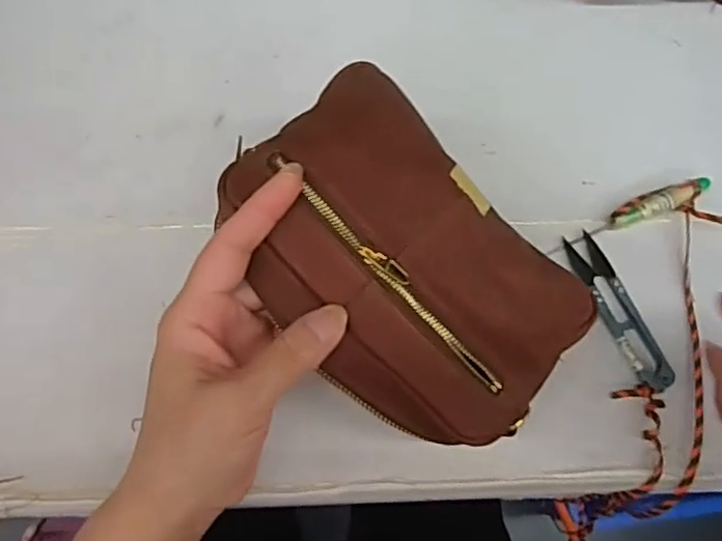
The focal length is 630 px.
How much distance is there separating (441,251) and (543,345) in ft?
0.227

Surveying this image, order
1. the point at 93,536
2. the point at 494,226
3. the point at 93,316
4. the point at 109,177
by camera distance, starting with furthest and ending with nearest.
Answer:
1. the point at 109,177
2. the point at 93,316
3. the point at 494,226
4. the point at 93,536

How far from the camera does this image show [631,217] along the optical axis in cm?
39.2

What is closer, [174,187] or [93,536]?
[93,536]

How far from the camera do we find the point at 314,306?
290mm

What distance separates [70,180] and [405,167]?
8.60 inches

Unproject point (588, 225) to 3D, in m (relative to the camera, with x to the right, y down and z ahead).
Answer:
(0.142, -0.028, 0.396)

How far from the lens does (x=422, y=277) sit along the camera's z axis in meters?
0.296

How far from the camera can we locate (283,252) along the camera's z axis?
0.950 feet

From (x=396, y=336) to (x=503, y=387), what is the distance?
0.056 metres

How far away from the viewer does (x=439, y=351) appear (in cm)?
29.3

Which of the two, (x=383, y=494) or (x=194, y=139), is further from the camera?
(x=194, y=139)

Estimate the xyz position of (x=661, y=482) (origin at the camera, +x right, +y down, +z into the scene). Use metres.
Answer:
(0.167, 0.118, 0.352)

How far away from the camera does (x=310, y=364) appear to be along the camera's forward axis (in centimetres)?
27.1

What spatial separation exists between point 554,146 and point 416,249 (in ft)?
0.589

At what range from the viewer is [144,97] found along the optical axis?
1.347 ft

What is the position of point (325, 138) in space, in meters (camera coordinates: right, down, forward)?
(-0.017, -0.063, 0.300)

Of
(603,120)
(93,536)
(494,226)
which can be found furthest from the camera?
(603,120)

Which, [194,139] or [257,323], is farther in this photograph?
[194,139]

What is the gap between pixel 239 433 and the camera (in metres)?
0.258

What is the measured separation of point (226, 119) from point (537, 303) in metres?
0.231

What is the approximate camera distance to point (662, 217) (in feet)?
1.309

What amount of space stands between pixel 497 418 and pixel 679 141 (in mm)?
262
